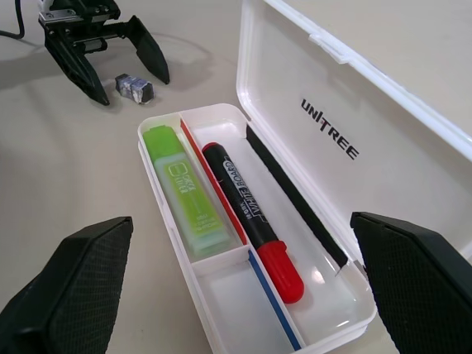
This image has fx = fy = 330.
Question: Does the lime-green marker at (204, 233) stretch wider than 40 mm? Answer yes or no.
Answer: No.

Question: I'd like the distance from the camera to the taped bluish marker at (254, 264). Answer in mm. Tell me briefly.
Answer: Maybe 188 mm.

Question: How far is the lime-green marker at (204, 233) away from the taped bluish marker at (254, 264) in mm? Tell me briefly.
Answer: Straight line: 34 mm.

